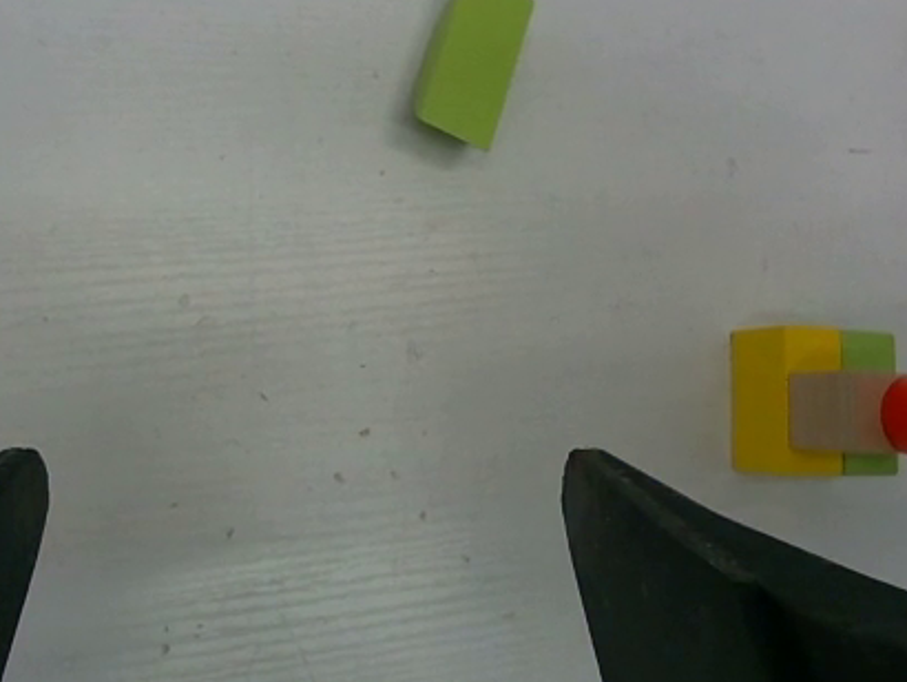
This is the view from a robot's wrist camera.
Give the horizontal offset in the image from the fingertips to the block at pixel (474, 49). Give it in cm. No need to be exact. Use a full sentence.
The TCP must translate sideways to align with the block at pixel (474, 49), by 5 centimetres to the right.
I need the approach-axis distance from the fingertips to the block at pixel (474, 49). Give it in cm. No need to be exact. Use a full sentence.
The remaining forward travel before the fingers are even with the block at pixel (474, 49) is 16 centimetres.
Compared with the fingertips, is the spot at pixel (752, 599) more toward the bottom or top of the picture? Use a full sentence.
The spot at pixel (752, 599) is closer to the bottom edge than the fingertips.
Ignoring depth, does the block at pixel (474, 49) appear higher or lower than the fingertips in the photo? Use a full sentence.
In the photo, the block at pixel (474, 49) appears higher than the fingertips.
